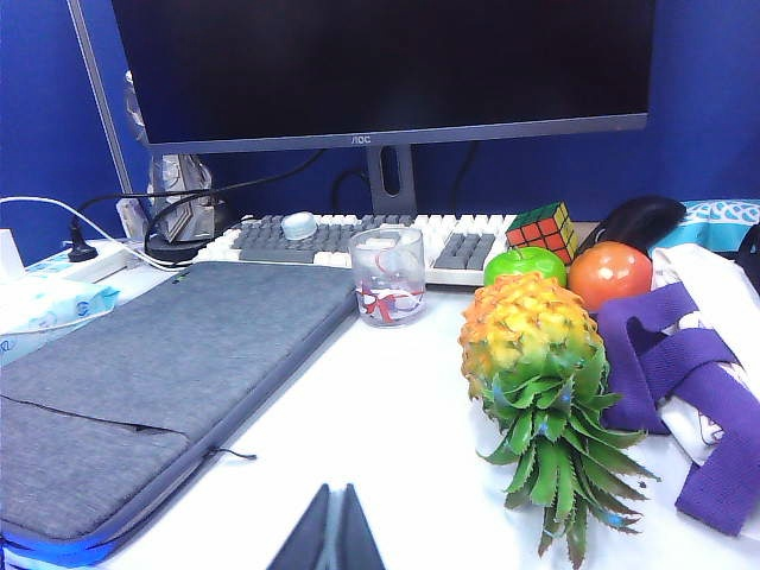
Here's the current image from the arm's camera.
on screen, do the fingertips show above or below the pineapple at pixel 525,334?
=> below
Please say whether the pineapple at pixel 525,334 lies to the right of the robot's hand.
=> yes
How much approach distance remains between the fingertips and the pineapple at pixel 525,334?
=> 211 millimeters
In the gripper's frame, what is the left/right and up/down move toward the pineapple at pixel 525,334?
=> right by 91 millimeters and down by 122 millimeters
